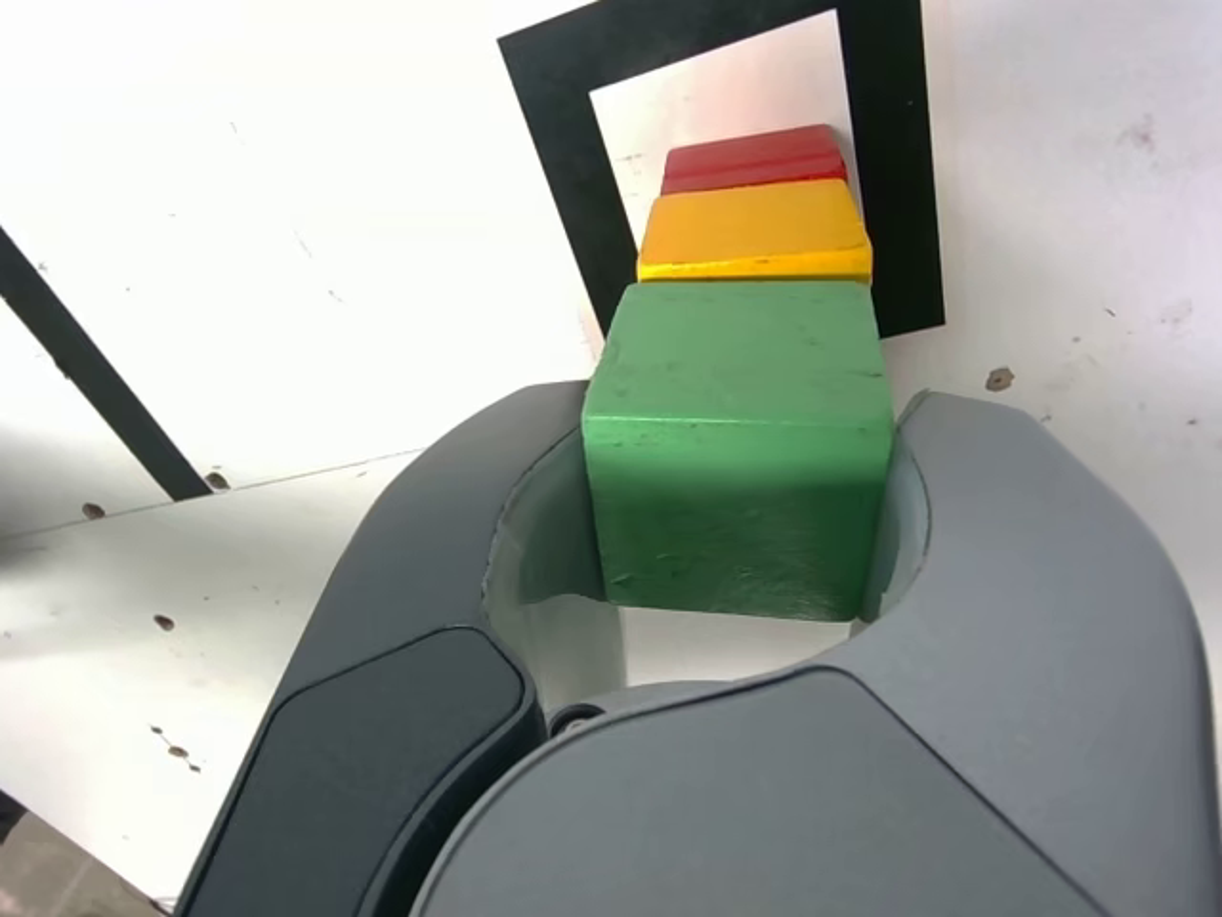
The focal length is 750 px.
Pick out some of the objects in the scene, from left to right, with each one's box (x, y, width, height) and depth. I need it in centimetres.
1. yellow block: [638, 180, 235, 103], 13.5 cm
2. red block: [663, 124, 185, 71], 17.1 cm

